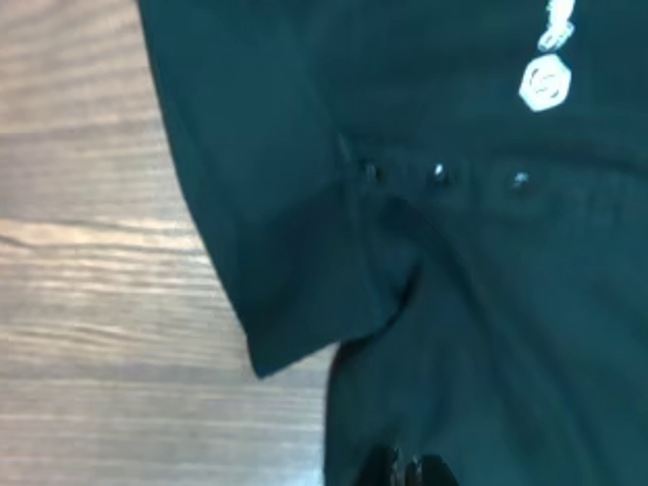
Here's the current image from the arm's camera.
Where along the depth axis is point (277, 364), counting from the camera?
~31.2 centimetres.
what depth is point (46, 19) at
~34.3 centimetres.
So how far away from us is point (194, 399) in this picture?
~35.0 centimetres.
